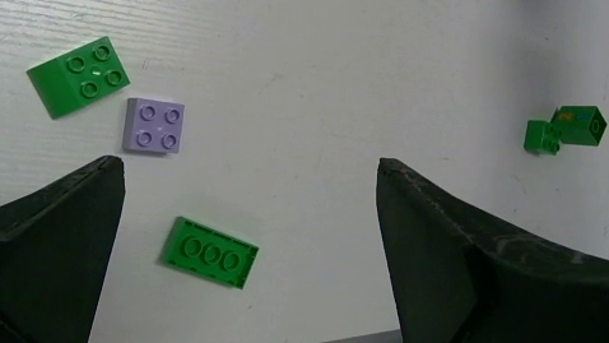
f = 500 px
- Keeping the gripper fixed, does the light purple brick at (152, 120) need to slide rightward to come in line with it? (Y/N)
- Y.
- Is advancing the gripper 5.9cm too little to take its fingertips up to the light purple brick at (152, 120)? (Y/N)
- Y.
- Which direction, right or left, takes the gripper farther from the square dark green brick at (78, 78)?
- Right.
